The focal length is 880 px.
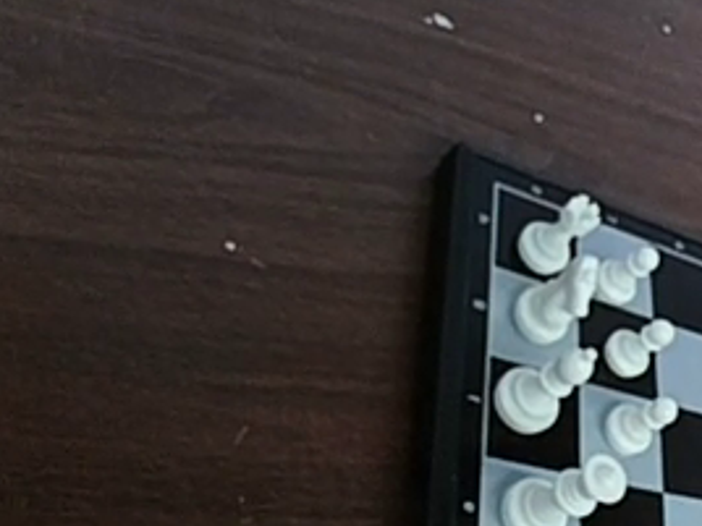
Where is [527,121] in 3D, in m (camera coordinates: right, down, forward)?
(0.068, -0.055, 0.335)

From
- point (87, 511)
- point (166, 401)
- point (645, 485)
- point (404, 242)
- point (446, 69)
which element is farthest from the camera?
point (446, 69)

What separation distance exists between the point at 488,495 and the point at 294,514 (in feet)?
0.173

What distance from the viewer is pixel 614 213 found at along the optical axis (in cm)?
30.7

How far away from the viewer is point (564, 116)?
34.6 centimetres

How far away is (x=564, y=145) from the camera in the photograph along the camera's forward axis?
0.337m

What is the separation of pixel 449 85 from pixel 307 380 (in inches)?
5.36

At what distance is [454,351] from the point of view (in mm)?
253

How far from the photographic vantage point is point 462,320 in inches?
10.23

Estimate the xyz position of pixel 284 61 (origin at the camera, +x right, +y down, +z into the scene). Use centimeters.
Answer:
(-2.4, -6.9, 30.2)

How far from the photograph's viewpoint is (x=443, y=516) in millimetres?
228

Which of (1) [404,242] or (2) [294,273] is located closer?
(2) [294,273]

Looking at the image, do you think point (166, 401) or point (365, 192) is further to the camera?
point (365, 192)

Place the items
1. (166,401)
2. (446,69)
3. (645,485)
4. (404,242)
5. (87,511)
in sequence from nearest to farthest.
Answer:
1. (87,511)
2. (166,401)
3. (645,485)
4. (404,242)
5. (446,69)

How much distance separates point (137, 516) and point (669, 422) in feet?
0.548

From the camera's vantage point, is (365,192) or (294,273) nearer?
(294,273)

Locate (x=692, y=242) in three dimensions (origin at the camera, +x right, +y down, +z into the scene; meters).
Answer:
(0.129, -0.007, 0.317)

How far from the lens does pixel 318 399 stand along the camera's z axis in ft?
0.814

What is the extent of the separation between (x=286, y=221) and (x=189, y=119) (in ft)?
0.148

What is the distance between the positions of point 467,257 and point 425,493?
7.7 centimetres

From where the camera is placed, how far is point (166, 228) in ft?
0.836

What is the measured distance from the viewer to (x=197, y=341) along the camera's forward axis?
0.243m

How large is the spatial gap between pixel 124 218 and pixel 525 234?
4.92 inches
